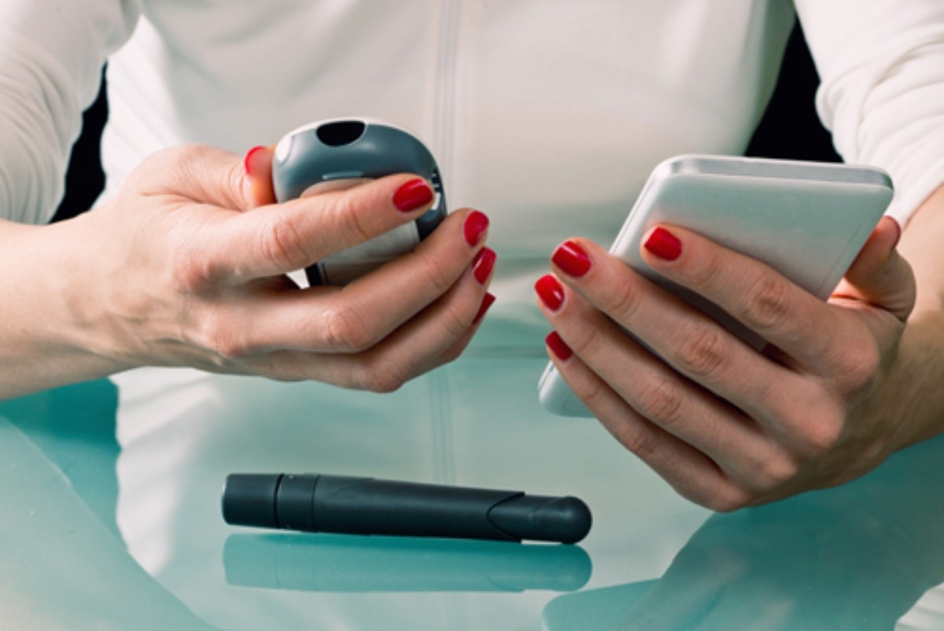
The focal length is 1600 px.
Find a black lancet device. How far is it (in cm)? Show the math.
Pixel: (398, 507)
Edge pixels: (223, 496), (591, 522)
Size in the image = √((591 - 223)² + (522 - 496)²) = 369 px
Actual size ≈ 10.9 cm
Distance from the camera = focal length × actual size / size in the image = 1600 × 10.9 / 369 = 47.3 cm
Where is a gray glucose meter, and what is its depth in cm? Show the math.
Pixel: (348, 165)
Edge pixels: (313, 123), (404, 252)
Size in the image = √((404 - 313)² + (252 - 123)²) = 158 px
Actual size ≈ 4.5 cm
Distance from the camera = focal length × actual size / size in the image = 1600 × 4.5 / 158 = 45.6 cm
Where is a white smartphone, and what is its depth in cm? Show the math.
Pixel: (750, 226)
Edge pixels: (541, 376), (883, 172)
Size in the image = √((883 - 541)² + (376 - 172)²) = 398 px
Actual size ≈ 10.9 cm
Distance from the camera = focal length × actual size / size in the image = 1600 × 10.9 / 398 = 43.8 cm
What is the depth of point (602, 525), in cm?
48.9
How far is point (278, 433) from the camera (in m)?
0.56
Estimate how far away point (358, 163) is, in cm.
45.4
